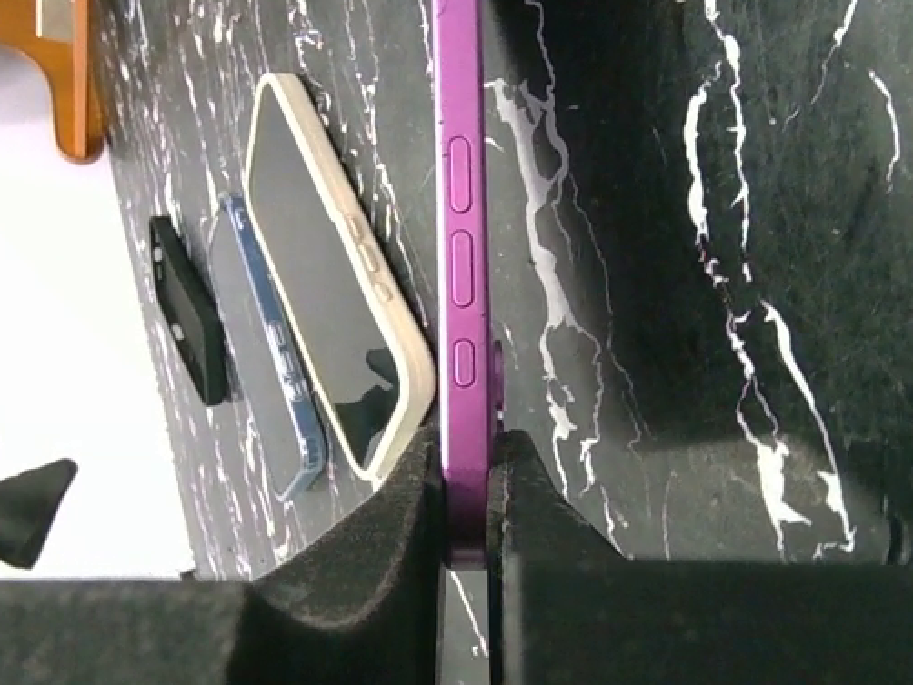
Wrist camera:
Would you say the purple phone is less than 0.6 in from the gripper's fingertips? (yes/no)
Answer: no
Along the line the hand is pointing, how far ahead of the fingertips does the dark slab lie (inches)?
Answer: 0.4 in
